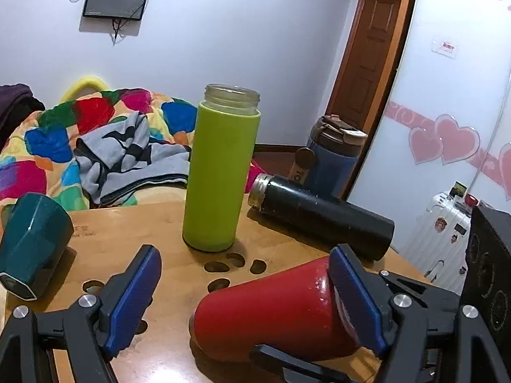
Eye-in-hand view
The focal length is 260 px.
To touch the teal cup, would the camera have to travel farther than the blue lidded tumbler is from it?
No
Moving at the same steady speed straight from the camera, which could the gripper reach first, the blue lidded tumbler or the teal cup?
The teal cup
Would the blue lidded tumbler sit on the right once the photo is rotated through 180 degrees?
No
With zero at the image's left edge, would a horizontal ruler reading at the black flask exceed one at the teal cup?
Yes
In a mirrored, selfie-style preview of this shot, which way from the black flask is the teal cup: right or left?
Right
